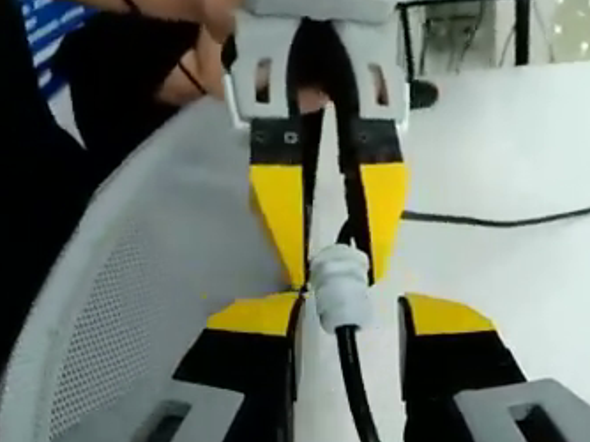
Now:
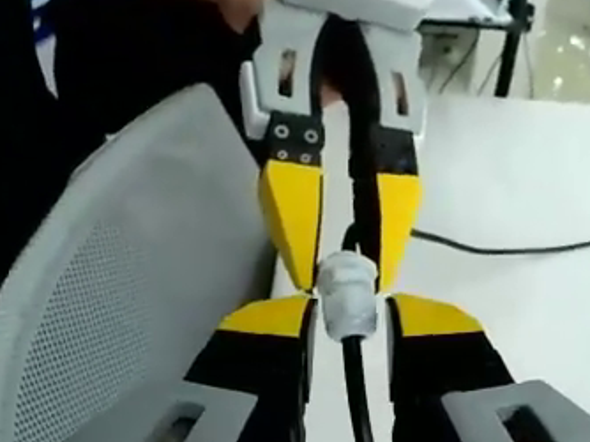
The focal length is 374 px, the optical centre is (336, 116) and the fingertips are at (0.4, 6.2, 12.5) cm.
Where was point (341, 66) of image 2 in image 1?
[318, 66]
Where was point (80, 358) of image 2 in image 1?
[114, 370]
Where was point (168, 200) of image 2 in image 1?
[185, 211]
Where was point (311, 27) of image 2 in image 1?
[285, 33]
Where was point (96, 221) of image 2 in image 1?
[116, 241]
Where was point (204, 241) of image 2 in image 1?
[225, 248]
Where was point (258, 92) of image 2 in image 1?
[238, 103]
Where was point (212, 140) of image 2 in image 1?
[218, 150]
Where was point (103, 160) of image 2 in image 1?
[116, 183]
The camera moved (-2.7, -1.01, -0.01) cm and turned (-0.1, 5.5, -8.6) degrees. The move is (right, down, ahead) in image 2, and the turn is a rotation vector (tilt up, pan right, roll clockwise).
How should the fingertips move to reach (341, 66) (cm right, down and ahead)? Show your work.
In image 1: (318, 66)
Lens distortion: small
Corrected for the turn = (318, 66) rotated by (0.1, -5.5, 8.6) degrees = (290, 60)
Disparity in x = 290 - 341 = -51 px
Pixels from centre = 290 - 336 = -46 px
Depth = (focal length * move right - pixels from centre * move ahead) / disparity = (374 * (-2.7) - (-46) * (-0.01)) / (-51) = (-1009.8 - 0.46) / (-51) = -1010.26 / (-51) = 19.8 cm
Right of the camera = (x - centre x) * depth / focal length = (341 - 336) * 19.8 / 374 = 0.3 cm
Down from the camera = (y - centre y) * depth / focal length = (66 - 116) * 19.8 / 374 = -2.6 cm
Offset = (right, down, depth) - fingertips = (0.3, -2.6, 19.8) - (0.4, 6.2, 12.5) = (-0.1, -8.8, 7.3) cm
Would closing now pinch that exact spot? no
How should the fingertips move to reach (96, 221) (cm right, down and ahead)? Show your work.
In image 1: (116, 241)
Lens distortion: large, but it mostly cancels out here
Corrected for the turn = (116, 241) rotated by (0.1, -5.5, 8.6) degrees = (47, 209)
Disparity in x = 47 - 96 = -49 px
Pixels from centre = 47 - 336 = -289 px
Depth = (focal length * move right - pixels from centre * move ahead) / disparity = (374 * (-2.7) - (-289) * (-0.01)) / (-49) = (-1009.8 - 2.89) / (-49) = -1012.69 / (-49) = 20.7 cm
Right of the camera ~ -16.2 cm
Down from the camera ~ 7.1 cm
Offset = (right, down, depth) - fingertips = (-16.2, 7.1, 20.7) - (0.4, 6.2, 12.5) = (-16.6, 0.9, 8.2) cm
Would closing now pinch that exact spot? no
